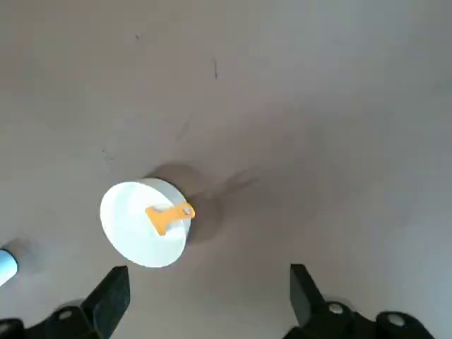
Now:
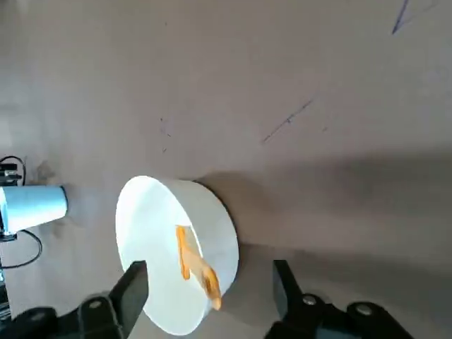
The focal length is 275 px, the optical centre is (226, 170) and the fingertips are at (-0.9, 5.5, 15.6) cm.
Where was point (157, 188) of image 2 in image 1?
[126, 190]
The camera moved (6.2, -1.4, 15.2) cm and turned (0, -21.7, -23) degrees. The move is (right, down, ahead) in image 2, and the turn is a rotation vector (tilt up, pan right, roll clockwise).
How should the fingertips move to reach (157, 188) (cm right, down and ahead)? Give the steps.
Same point in image 1: (126, 190)
Lens distortion: small
Without the rotation = (126, 190) rotated by (0, 21.7, 23) degrees = (232, 171)
Parallax in x = 232 - 157 = 75 px
Pixels from centre = 232 - 226 = 6 px
Depth = (focal length * move right - pixels from centre * move ahead) / parallax = (275 * 6.2 - 6 * 15.2) / 75 = (1705 - 91.2) / 75 = 1613.8 / 75 = 21.5 cm
Right of the camera = (x - centre x) * depth / focal length = (157 - 226) * 21.5 / 275 = -5.4 cm
Down from the camera = (y - centre y) * depth / focal length = (188 - 170) * 21.5 / 275 = 1.4 cm
Offset = (right, down, depth) - fingertips = (-5.4, 1.4, 21.5) - (-0.9, 5.5, 15.6) = (-4.5, -4.1, 5.9) cm
Is that point where the fingertips would close? no
